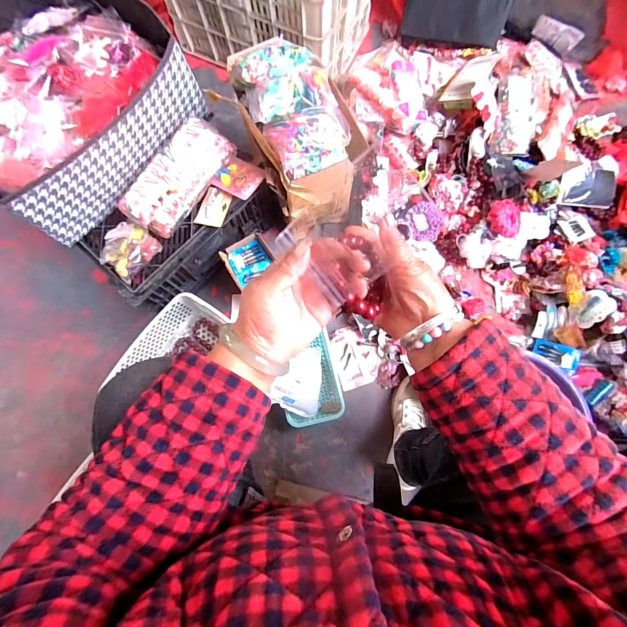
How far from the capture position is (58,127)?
0.522 metres

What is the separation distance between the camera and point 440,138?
0.912 meters

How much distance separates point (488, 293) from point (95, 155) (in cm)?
86.7

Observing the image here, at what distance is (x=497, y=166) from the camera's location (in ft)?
2.714

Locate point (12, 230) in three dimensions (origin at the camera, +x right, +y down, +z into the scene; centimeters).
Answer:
(-73.0, -20.1, 80.4)

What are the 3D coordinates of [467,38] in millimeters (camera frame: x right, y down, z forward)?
(442, -789, 941)

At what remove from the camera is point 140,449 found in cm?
25.8

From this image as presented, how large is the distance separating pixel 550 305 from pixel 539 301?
2.4 cm

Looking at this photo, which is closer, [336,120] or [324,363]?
[336,120]

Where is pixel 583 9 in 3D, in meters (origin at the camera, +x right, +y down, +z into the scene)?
(0.743, -0.836, 0.898)

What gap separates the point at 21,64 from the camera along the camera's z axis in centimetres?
55.8

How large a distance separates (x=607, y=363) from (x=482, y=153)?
0.572 m

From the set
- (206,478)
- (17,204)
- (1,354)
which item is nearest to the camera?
(206,478)

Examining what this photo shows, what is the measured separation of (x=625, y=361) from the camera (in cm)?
72.9

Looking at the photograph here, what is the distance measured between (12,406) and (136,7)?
88.3 centimetres

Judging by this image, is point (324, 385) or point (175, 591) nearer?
point (175, 591)

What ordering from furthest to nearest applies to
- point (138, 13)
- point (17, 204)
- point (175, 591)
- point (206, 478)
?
point (138, 13) → point (17, 204) → point (206, 478) → point (175, 591)

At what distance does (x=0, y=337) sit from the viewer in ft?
2.650

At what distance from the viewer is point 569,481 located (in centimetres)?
24.1

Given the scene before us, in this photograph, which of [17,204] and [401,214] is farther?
[401,214]

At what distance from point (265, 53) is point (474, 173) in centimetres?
56.4

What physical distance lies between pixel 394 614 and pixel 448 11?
1277 millimetres

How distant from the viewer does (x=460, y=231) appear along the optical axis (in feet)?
2.769
